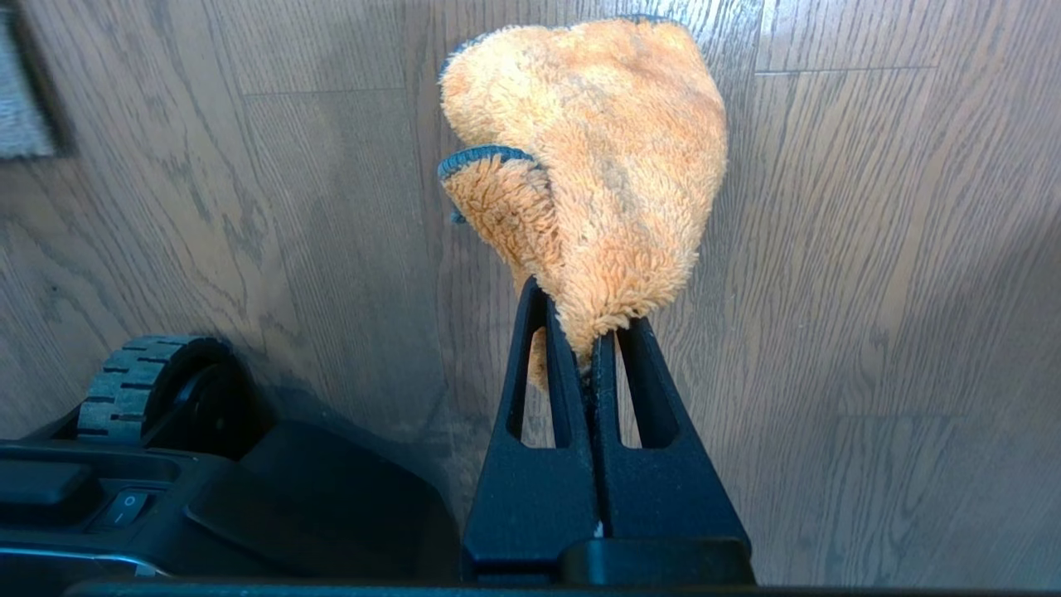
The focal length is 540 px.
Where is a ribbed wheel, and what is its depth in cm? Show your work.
Pixel: (134, 390)
Edges: (114, 351), (167, 409)
Apparent size = √((167 − 114)² + (409 − 351)²) = 79 px
True size ≈ 6.1 cm
Distance from the camera = focal length × true size ÷ apparent size = 540 × 6.1 ÷ 79 = 41.7 cm
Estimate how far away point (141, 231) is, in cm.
44.9
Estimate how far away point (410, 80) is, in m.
0.379
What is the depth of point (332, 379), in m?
0.510
